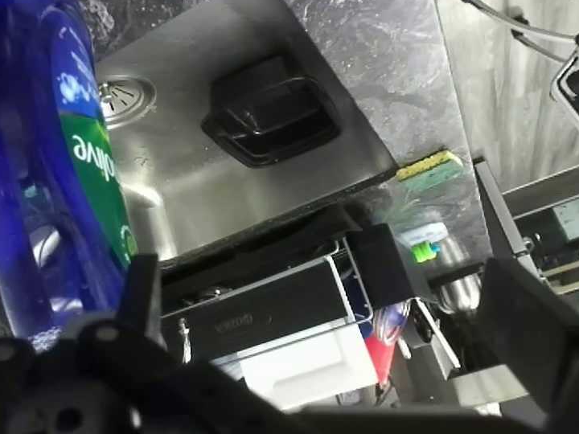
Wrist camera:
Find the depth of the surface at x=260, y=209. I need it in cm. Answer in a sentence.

The surface at x=260, y=209 has a depth from the camera of 89 cm.

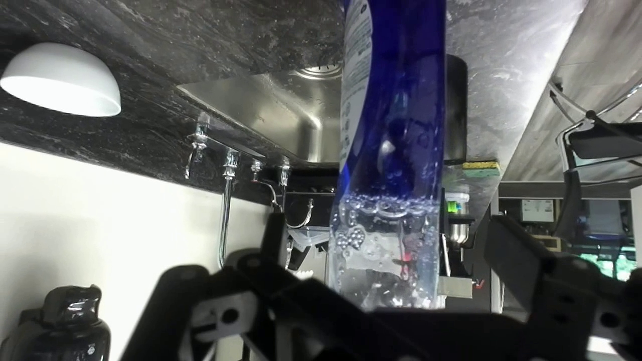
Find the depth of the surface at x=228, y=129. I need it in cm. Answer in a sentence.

The surface at x=228, y=129 has a depth from the camera of 69 cm.

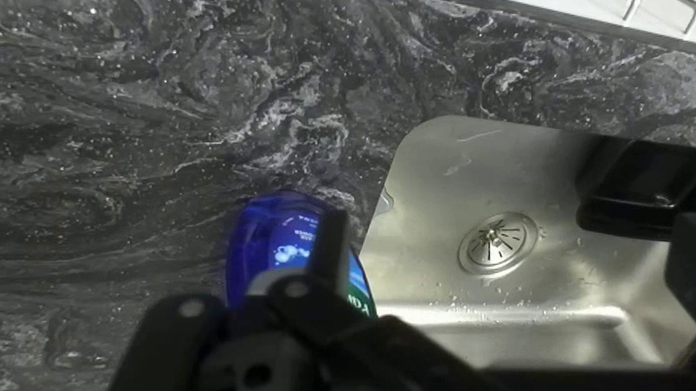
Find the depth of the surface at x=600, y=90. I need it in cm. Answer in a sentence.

The surface at x=600, y=90 has a depth from the camera of 47 cm.

